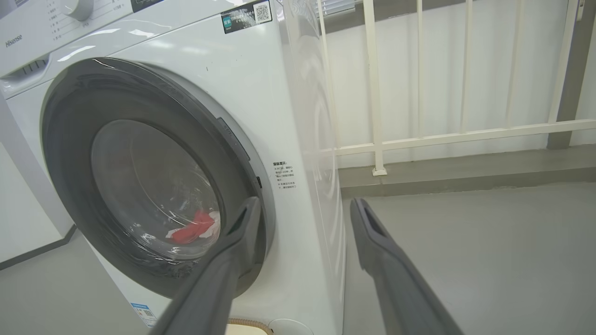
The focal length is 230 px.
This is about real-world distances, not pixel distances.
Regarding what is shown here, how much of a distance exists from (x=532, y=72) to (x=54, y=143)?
5.646ft

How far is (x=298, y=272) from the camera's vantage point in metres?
0.44

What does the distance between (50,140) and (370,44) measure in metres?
1.16

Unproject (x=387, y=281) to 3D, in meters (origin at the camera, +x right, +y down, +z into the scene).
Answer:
(0.028, 0.029, 0.069)

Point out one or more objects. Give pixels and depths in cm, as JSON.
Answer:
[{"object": "white railing", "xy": [421, 141], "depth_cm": 117.9}]

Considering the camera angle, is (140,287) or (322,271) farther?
(140,287)

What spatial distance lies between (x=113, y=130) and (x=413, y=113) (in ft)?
4.09

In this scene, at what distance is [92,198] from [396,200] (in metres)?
1.14

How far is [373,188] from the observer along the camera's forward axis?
1187 millimetres

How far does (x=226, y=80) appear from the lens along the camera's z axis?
1.037ft

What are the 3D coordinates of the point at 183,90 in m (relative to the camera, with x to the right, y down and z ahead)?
(-0.143, -0.121, 0.289)

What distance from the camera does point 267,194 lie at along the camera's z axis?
36.1 centimetres

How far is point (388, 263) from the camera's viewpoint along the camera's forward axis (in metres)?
0.07

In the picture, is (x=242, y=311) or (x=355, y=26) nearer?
(x=242, y=311)

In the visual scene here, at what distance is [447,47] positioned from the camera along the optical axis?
1.03 meters

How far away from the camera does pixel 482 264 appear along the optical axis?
682 millimetres

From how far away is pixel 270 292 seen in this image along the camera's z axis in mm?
486
